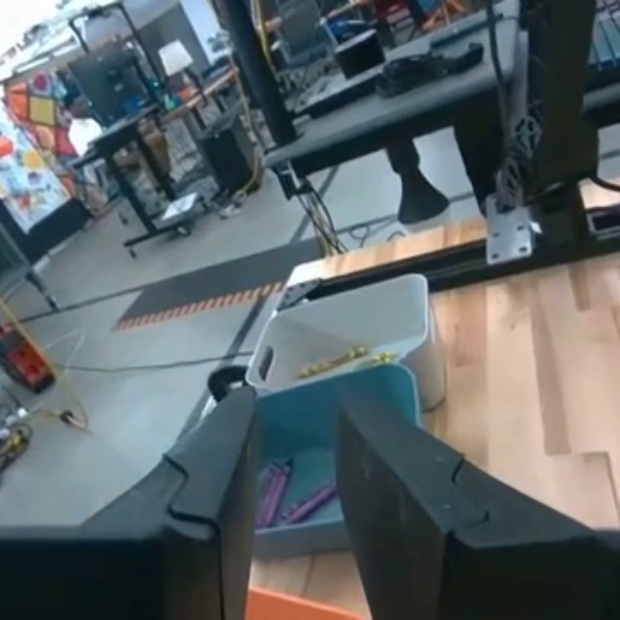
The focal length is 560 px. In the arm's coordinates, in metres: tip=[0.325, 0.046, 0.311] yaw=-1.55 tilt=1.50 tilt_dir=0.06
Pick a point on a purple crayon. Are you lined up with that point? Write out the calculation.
Purple crayon: pixel (303, 508)
Where the gripper would land, going straight down: below the image
Gap right in the image: about -0.098 m
Gap up in the image: about 0.297 m
Image right, in the arm's axes = (cos(yaw), sin(yaw)) = (cos(-1.55), sin(-1.55)) = (0.021, -1.000)
Image up, in the arm's axes = (-sin(yaw), cos(yaw)) = (1.000, 0.021)
Move = gap right * image right + gap up * image up = -0.098 * (0.021, -1.000) + 0.297 * (1.000, 0.021) = (0.295, 0.104) m
Goal = tip + move = (0.325, 0.046) + (0.295, 0.104) = (0.620, 0.150) m
Length of the move = sqrt(0.295^2 + 0.104^2) = 0.313 m
Lined up (within 0.02 m)? 0.313 >= 0.02, so no
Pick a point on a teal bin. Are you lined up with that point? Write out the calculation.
Teal bin: pixel (297, 412)
Where the gripper would land, going straight down: below the image
Gap right in the image: about -0.076 m
Gap up in the image: about 0.368 m
Image right, in the arm's axes = (cos(yaw), sin(yaw)) = (cos(-1.55), sin(-1.55)) = (0.021, -1.000)
Image up, in the arm's axes = (-sin(yaw), cos(yaw)) = (1.000, 0.021)
Move = gap right * image right + gap up * image up = -0.076 * (0.021, -1.000) + 0.368 * (1.000, 0.021) = (0.366, 0.084) m
Goal = tip + move = (0.325, 0.046) + (0.366, 0.084) = (0.691, 0.130) m
Length of the move = sqrt(0.366^2 + 0.084^2) = 0.376 m
Lined up (within 0.02 m)? 0.376 >= 0.02, so no
